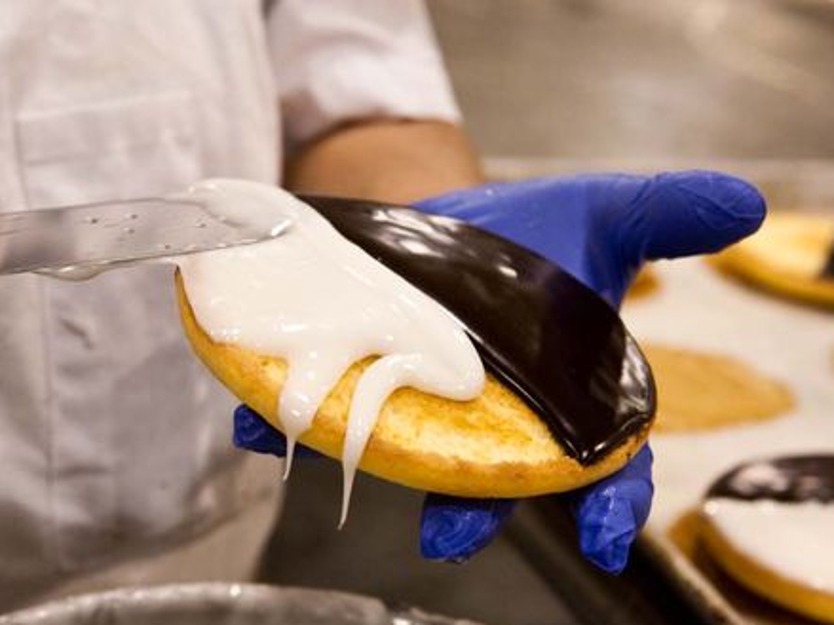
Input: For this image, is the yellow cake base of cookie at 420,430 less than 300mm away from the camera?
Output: no
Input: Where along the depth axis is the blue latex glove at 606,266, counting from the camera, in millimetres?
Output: About 599mm from the camera.
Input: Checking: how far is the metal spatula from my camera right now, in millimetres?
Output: The depth is 500mm.
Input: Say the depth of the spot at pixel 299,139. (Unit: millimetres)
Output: Its depth is about 752mm.
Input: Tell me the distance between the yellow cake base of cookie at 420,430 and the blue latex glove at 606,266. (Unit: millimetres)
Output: Estimated: 120mm.
